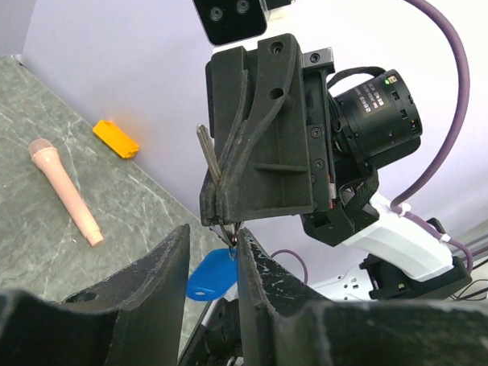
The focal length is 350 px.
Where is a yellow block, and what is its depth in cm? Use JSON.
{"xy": [105, 129], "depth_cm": 80.2}
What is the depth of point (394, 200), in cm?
37.2
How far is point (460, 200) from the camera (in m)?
0.702
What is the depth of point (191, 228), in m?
0.828
